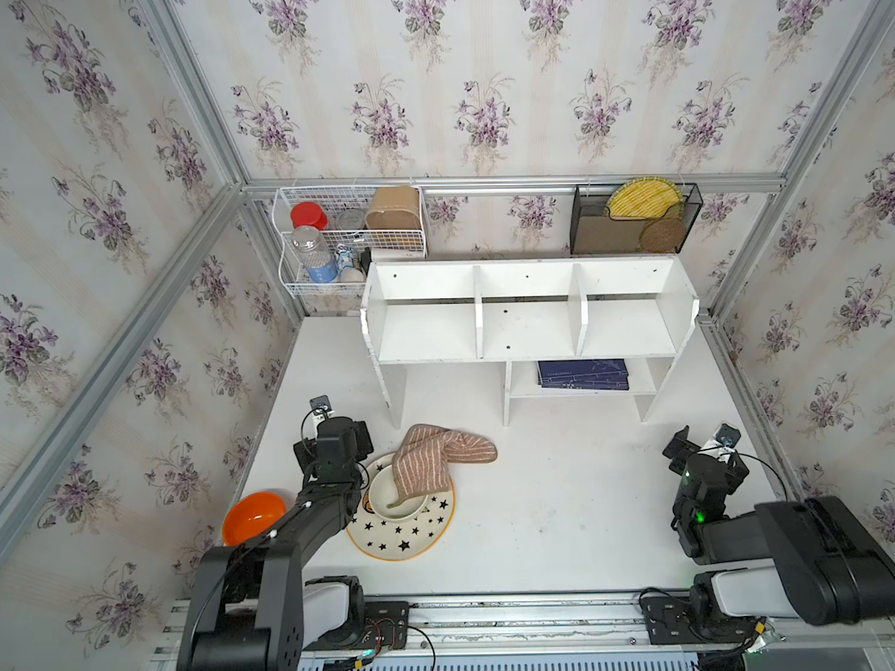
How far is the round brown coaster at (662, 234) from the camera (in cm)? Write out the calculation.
Edges: (640, 234), (685, 234)
True size ≈ 10.3 cm
Apparent size = 685 - 640 = 45 px
Focal length ≈ 440 px
Depth = focal length * true size / apparent size = 440 * 10.3 / 45 = 100.7 cm
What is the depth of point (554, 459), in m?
0.95
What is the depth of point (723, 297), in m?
1.22
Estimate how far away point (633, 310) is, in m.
0.92
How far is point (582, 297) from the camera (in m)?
0.76
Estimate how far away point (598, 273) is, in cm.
83.4
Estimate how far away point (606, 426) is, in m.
1.00
